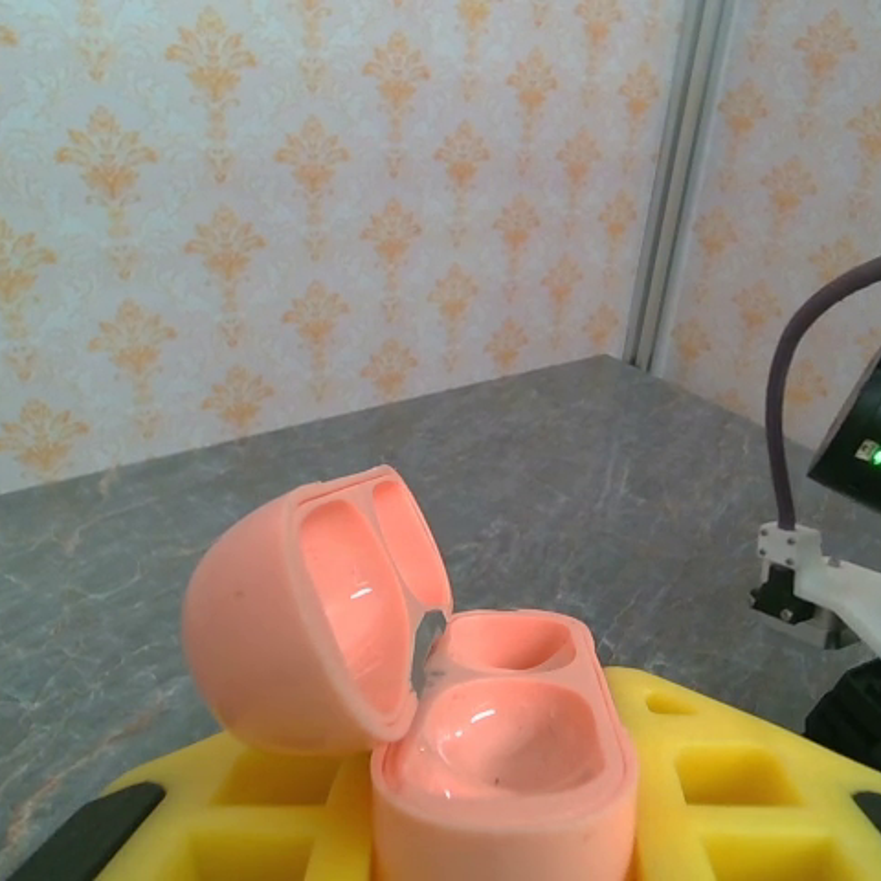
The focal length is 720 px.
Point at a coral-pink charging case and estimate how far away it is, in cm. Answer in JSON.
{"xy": [307, 604], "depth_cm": 6.0}
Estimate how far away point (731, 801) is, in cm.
7.2
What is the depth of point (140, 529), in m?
0.480
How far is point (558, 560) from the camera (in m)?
0.492
